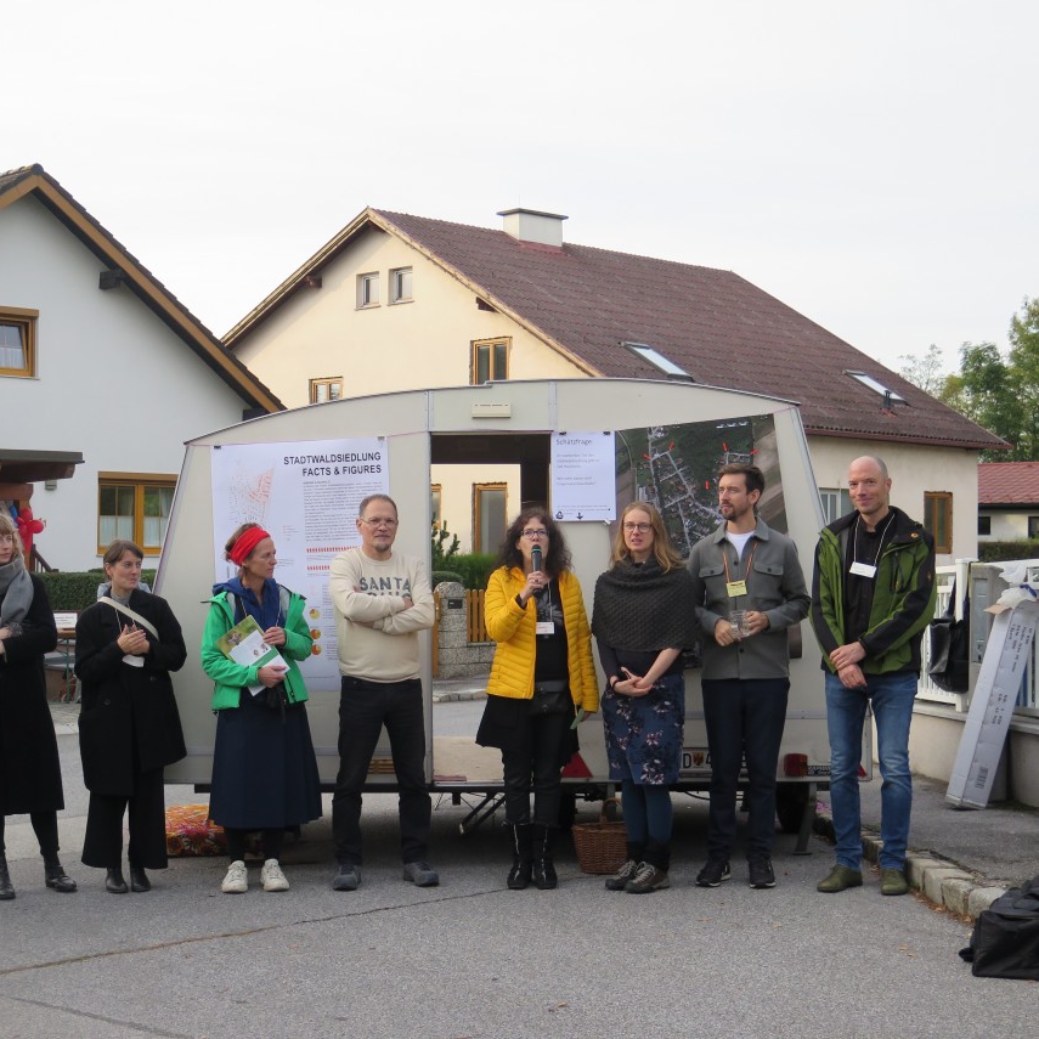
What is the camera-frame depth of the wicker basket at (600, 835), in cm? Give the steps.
Edges: (603, 800), (603, 875)
Physical span across the line of sight ≈ 39.0 cm
Span in pixels = 875 − 800 = 75 px
Focal length ≈ 1700 px
Depth = focal length × physical span / span in pixels = 1700 × 39.0 / 75 = 884.0 cm
